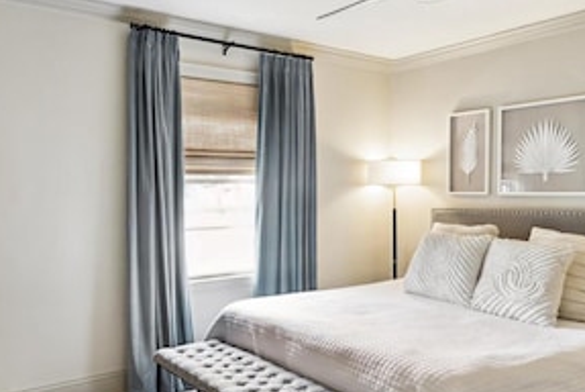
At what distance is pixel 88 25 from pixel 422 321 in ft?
8.92

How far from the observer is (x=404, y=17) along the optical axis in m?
4.10

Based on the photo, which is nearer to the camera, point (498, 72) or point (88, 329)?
point (88, 329)

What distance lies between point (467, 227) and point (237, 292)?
182 cm

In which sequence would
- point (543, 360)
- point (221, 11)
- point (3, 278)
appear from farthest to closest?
point (221, 11), point (3, 278), point (543, 360)

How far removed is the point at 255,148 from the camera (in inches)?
177

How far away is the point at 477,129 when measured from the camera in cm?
482

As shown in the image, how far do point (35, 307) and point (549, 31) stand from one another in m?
4.02

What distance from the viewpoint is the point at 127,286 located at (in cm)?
371

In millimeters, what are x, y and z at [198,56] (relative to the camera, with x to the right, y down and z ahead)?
(-704, -1023, 4150)

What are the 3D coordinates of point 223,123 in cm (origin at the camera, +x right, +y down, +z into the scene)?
(-55, -55, 433)

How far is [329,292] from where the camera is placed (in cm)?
396

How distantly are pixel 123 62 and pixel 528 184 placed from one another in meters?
3.10

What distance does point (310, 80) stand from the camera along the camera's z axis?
4.74 metres

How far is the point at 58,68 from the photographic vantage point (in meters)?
3.46

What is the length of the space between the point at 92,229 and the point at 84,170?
0.39m

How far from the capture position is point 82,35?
3.56 meters

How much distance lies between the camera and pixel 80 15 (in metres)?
3.54

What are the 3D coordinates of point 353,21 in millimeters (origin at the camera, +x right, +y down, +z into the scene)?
(416, -1247, 4178)

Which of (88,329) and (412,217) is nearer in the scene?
(88,329)

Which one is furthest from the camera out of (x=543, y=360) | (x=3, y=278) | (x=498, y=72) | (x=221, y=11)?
(x=498, y=72)

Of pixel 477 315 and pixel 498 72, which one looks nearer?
pixel 477 315

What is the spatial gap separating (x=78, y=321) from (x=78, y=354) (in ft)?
0.69
